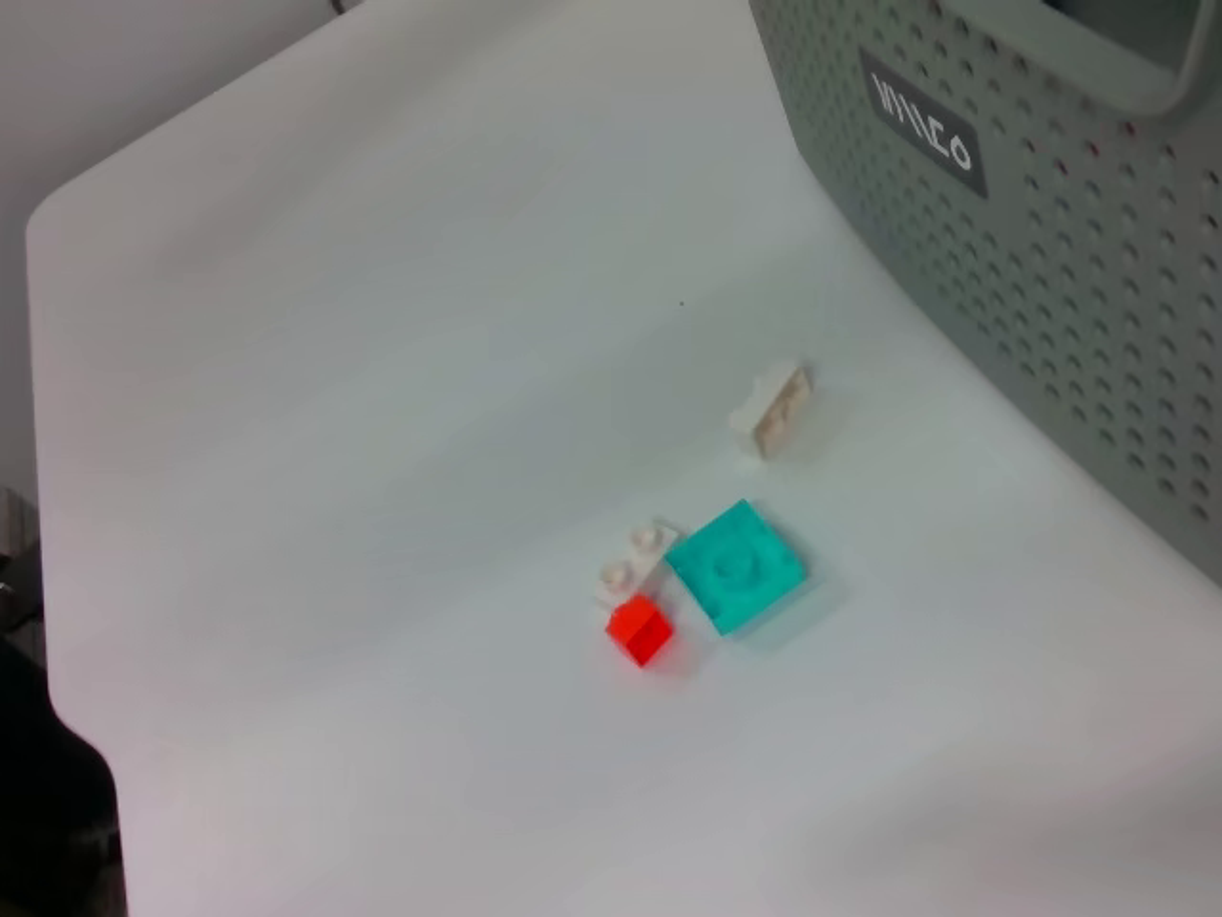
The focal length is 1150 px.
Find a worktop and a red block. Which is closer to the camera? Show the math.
Worktop: pixel (382, 383), depth ≈ 47.9 cm
Red block: pixel (638, 631), depth ≈ 34.2 cm
Depths: 34.2 < 47.9
Answer: red block
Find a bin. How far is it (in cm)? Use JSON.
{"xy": [1070, 270], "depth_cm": 26.2}
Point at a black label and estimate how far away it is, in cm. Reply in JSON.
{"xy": [923, 123], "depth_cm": 29.2}
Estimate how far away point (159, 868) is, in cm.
37.5
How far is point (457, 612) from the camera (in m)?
0.39
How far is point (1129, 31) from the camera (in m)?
0.42
